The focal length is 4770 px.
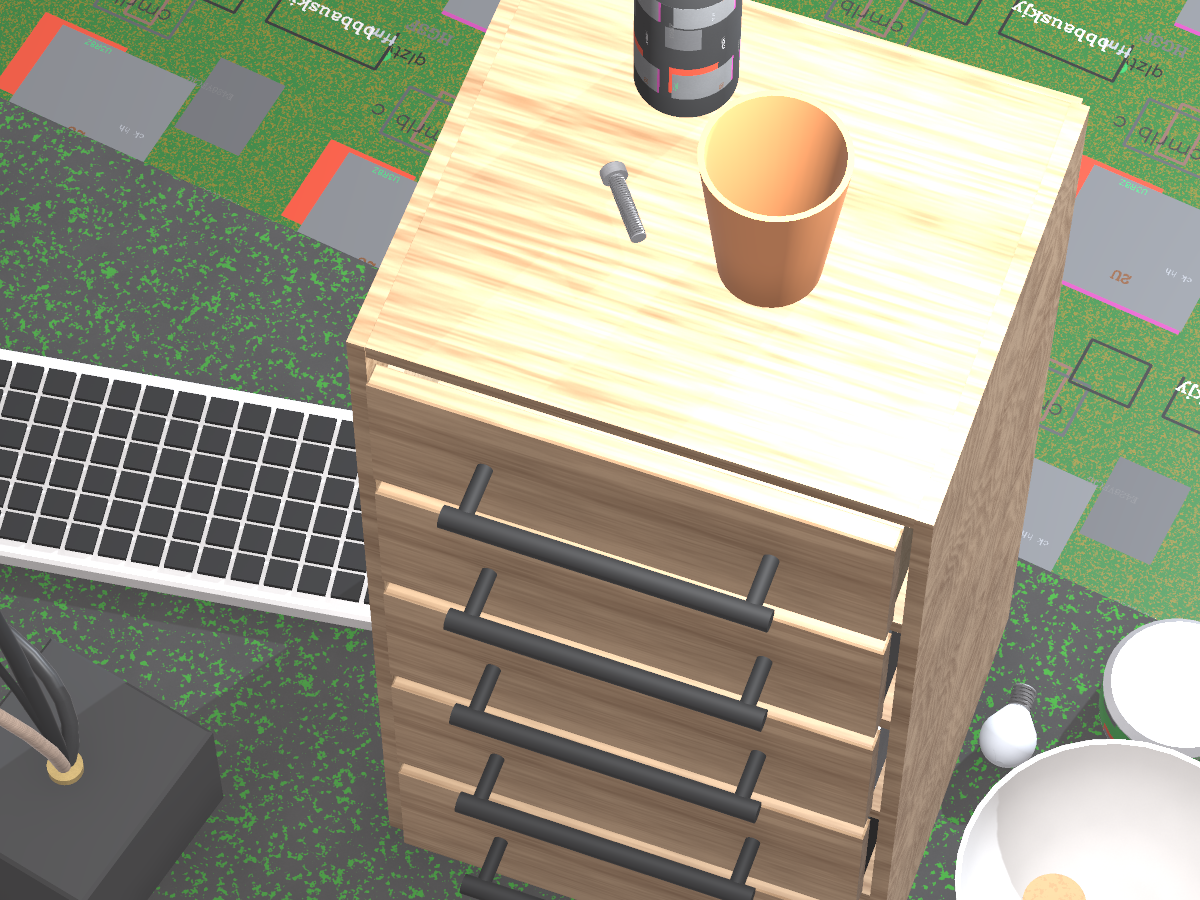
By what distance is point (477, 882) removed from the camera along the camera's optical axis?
2510 mm

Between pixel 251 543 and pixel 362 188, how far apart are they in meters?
1.06

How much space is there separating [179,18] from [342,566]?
3.934 ft

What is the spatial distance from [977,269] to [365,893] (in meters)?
0.60

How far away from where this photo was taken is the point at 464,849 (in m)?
2.55

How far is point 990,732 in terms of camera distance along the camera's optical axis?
2590 mm

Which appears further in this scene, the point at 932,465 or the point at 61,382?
the point at 61,382

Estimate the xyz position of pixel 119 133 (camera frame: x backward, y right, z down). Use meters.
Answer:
(-3.711, -0.374, -0.246)

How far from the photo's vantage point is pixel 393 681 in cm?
241.4

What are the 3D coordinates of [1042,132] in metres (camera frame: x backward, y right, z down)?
(-2.205, 0.205, -0.147)

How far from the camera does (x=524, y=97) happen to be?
2215mm

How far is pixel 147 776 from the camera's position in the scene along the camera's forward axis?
98.97 inches

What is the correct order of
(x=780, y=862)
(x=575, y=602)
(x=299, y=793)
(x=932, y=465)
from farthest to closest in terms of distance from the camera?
(x=299, y=793), (x=780, y=862), (x=575, y=602), (x=932, y=465)

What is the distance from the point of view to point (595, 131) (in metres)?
2.21

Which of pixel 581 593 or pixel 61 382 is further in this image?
pixel 61 382

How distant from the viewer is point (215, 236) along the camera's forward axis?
109.43 inches

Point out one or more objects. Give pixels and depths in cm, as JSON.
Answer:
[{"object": "bulb", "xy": [1010, 730], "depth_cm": 258.6}, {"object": "bolt", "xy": [623, 199], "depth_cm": 217.6}]

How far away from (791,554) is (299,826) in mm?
535
